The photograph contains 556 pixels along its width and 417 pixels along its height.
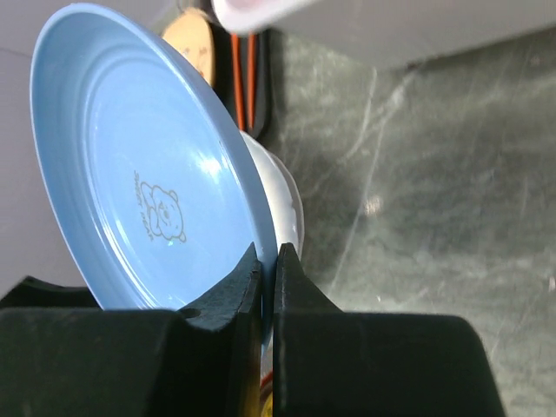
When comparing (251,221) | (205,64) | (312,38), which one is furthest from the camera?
(205,64)

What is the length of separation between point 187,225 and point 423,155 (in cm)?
20.6

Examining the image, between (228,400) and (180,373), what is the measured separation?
29 millimetres

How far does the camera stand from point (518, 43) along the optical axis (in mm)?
243

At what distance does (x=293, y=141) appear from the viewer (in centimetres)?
38.9

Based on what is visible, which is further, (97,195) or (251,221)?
(97,195)

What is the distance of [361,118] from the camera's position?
1.078ft

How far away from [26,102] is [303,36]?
794 mm

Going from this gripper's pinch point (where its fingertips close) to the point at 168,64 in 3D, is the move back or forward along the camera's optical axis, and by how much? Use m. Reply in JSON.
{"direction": "back", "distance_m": 0.038}

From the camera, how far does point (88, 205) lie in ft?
0.775

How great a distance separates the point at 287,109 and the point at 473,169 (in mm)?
214

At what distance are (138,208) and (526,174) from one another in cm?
26.2

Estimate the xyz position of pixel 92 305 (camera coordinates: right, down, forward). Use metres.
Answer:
(-0.231, 0.119, 0.407)

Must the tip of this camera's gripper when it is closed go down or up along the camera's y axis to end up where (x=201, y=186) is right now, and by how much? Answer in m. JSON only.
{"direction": "up", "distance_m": 0.028}

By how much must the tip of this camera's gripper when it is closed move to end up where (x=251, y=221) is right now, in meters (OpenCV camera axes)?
(-0.005, -0.014, -0.039)

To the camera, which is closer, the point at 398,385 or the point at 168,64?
the point at 398,385

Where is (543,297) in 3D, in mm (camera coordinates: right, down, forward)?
(175, 61, 228)

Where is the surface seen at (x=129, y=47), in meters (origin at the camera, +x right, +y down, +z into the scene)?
(-0.070, -0.072, 0.153)

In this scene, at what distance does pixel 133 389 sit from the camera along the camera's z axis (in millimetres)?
30

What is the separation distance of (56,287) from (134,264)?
24.8 cm

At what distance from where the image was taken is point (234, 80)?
0.465 metres

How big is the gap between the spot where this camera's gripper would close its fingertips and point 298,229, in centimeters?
16.3

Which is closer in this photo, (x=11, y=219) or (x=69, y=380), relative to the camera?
(x=69, y=380)

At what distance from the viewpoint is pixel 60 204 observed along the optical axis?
0.232 meters

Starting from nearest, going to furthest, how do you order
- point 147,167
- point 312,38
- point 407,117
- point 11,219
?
point 147,167 → point 312,38 → point 407,117 → point 11,219

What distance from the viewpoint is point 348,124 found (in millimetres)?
339

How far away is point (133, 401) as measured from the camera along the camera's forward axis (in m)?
0.029
